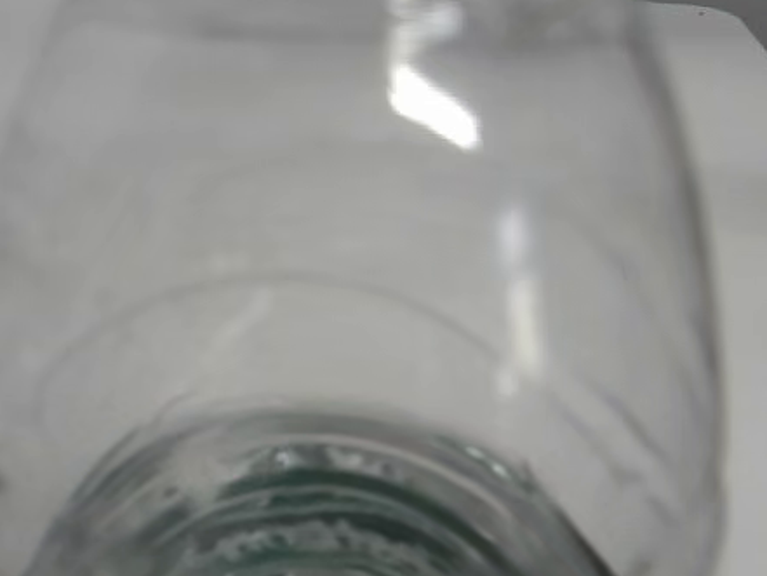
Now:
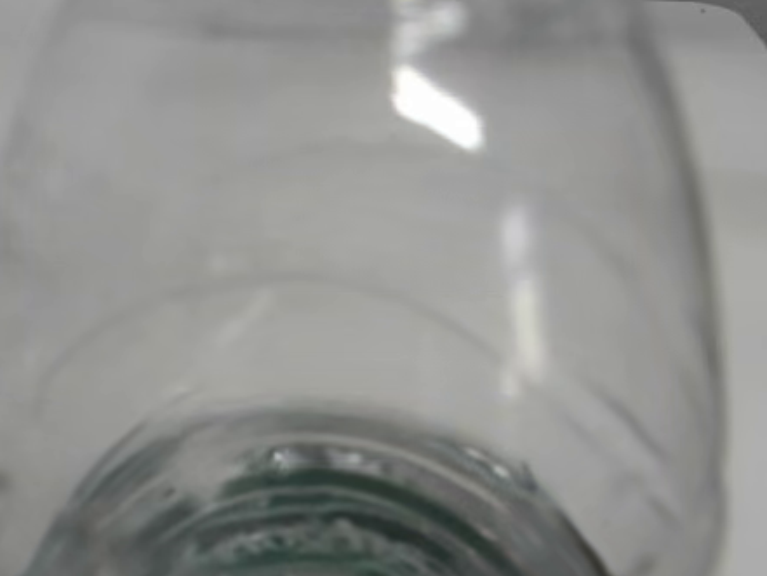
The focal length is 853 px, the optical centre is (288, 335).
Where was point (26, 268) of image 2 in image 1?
[27, 268]
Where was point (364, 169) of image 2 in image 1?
[364, 170]
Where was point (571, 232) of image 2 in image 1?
[571, 234]
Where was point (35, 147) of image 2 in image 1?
[35, 146]
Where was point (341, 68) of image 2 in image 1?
[342, 69]
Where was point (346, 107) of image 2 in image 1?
[347, 108]
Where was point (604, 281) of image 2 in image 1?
[604, 282]
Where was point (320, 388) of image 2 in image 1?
[321, 389]
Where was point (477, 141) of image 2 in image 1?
[474, 141]
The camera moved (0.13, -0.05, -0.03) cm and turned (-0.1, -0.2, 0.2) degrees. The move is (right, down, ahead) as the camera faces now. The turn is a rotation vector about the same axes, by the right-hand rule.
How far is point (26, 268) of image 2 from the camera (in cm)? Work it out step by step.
Same point in image 1: (27, 268)
Lens distortion: small
Corrected for the turn = (27, 268) rotated by (0.1, 0.2, -0.2) degrees = (30, 267)
Parallax in x = 30 − 26 = 4 px, too small to triangulate
Depth ≈ 29.0 cm
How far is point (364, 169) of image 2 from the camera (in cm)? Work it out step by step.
Same point in image 1: (364, 170)
Lens distortion: small
Corrected for the turn = (364, 170) rotated by (0.1, 0.2, -0.2) degrees = (366, 168)
Parallax in x = 366 − 364 = 2 px, too small to triangulate
Depth ≈ 34.1 cm
